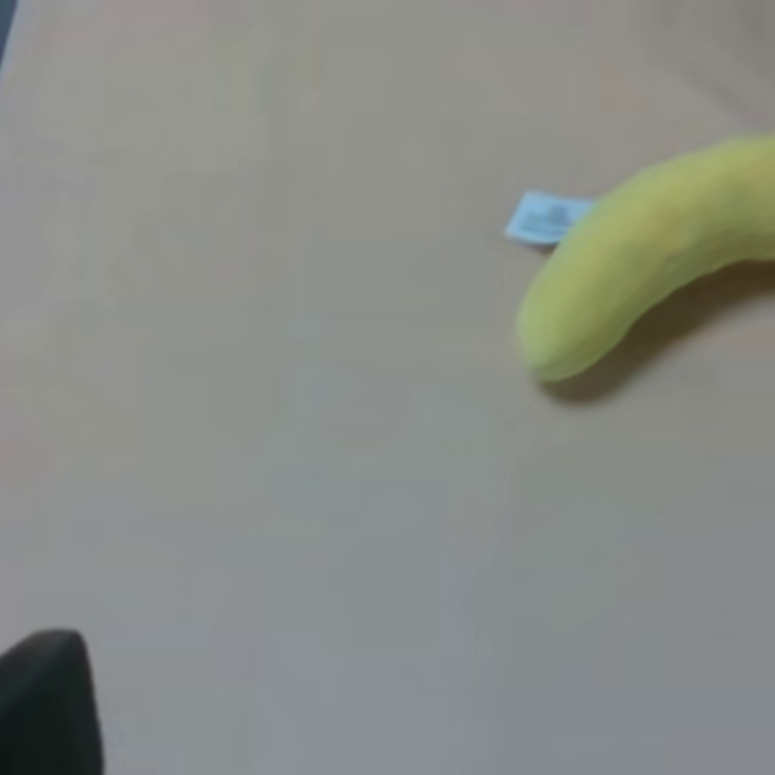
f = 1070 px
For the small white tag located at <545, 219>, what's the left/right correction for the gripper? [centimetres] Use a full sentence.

For the fingers to line up with the small white tag located at <545, 219>, the hand should shift 3.6 centimetres to the right.

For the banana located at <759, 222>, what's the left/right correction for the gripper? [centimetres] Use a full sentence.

For the fingers to line up with the banana located at <759, 222>, the hand should shift 10.6 centimetres to the right.

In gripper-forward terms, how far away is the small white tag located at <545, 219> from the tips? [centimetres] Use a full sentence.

Looking down the gripper's axis, the fingertips are behind the small white tag located at <545, 219> by 32.3 centimetres.

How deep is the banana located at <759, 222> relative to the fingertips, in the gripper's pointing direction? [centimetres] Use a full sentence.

In the pointing direction, the distance still to close between the jaws and the banana located at <759, 222> is 27.4 centimetres.

